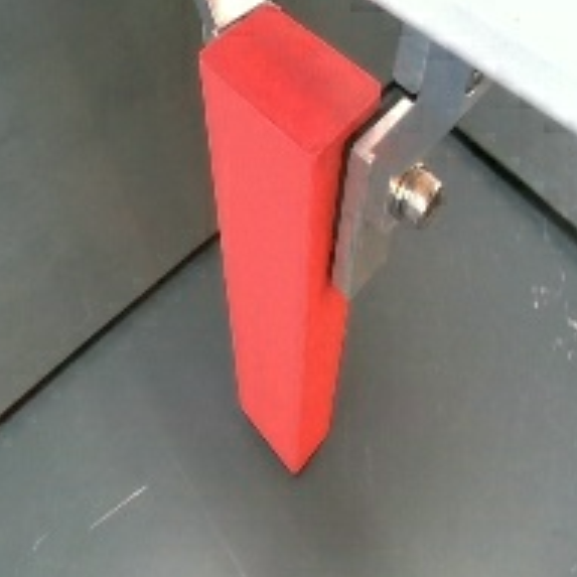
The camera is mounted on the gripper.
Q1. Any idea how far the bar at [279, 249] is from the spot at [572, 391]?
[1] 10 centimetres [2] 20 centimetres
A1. [2]

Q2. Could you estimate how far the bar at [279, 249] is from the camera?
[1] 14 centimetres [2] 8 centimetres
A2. [1]

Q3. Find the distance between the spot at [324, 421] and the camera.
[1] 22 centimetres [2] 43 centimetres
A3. [1]

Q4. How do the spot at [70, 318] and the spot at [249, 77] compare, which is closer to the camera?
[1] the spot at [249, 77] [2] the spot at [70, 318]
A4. [1]

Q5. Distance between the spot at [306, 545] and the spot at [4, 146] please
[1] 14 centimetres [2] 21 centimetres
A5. [2]

